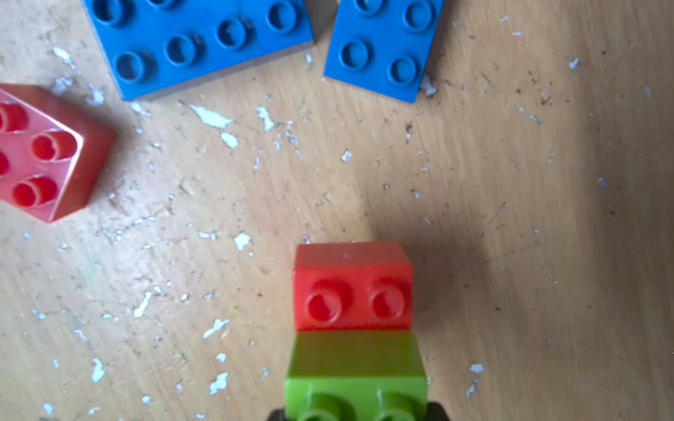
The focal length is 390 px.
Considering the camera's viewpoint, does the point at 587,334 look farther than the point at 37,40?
Yes

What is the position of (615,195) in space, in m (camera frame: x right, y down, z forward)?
(0.114, -0.006, 0.161)

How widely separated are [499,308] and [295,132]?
0.363ft

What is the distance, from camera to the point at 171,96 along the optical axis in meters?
0.142

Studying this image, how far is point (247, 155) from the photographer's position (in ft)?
0.485

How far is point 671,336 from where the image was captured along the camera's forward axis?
178mm

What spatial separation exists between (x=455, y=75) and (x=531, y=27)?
3.2 centimetres

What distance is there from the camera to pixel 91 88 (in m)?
0.140

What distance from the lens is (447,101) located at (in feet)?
0.482

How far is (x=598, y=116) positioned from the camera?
152 mm

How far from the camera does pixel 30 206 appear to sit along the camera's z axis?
4.99 inches

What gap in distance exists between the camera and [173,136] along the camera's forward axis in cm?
14.5

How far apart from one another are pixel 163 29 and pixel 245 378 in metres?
0.129

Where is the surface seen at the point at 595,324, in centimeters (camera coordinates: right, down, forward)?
(11.5, 4.7, 17.4)

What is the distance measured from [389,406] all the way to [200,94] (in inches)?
4.56

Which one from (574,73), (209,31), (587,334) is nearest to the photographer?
(209,31)

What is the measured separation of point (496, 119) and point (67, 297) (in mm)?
180

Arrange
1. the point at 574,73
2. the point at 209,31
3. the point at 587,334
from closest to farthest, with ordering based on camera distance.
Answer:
1. the point at 209,31
2. the point at 574,73
3. the point at 587,334

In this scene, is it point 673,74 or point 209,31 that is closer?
point 209,31

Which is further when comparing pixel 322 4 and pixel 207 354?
pixel 207 354

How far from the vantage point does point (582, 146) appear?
6.10 inches

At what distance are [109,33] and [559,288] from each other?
19.0cm

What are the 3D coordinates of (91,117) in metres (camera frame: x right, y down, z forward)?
(-0.088, -0.031, 0.142)
